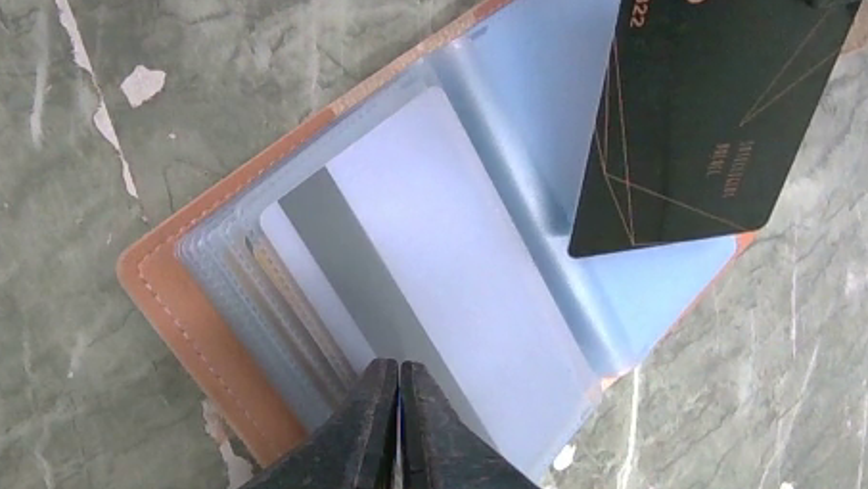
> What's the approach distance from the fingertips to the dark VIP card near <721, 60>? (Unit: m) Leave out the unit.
0.047
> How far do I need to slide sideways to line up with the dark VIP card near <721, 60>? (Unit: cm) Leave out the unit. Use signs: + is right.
6.1
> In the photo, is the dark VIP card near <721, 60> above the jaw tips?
yes
